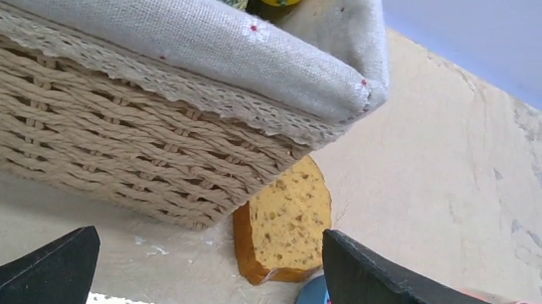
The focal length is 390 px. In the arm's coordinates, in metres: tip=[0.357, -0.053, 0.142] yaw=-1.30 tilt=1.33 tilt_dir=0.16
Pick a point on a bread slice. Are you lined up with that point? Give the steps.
Bread slice: at (279, 226)
Where the gripper would land, going straight down: (133, 292)
Gap right in the image ~ 0.101 m
Gap up in the image ~ 0.053 m
Image right, in the arm's axes = (cos(yaw), sin(yaw)) = (cos(-1.30), sin(-1.30)) = (0.267, -0.964)
Image up, in the arm's axes = (-sin(yaw), cos(yaw)) = (0.964, 0.267)
Move = gap right * image right + gap up * image up = 0.101 * (0.267, -0.964) + 0.053 * (0.964, 0.267) = (0.078, -0.083) m
New position = tip + move = (0.357, -0.053) + (0.078, -0.083) = (0.435, -0.136) m
Distance to move = sqrt(0.078**2 + (-0.083)**2) = 0.114 m
Lined up (within 0.02 m)? 0.114 >= 0.02, so no
